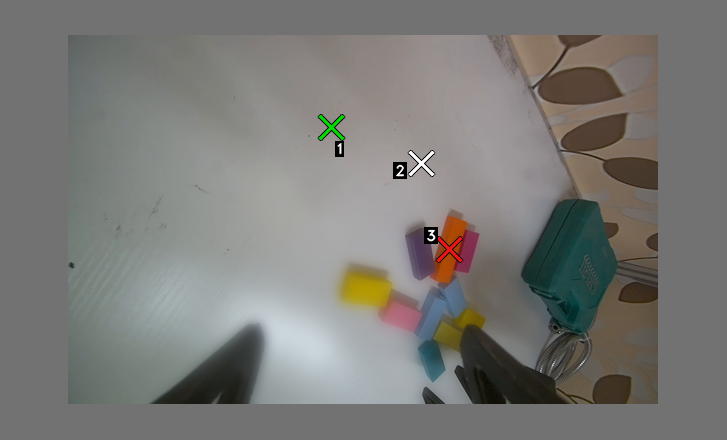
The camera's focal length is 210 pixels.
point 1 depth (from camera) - 0.213 metres
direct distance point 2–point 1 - 0.122 metres
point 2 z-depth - 0.266 metres
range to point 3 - 0.293 metres
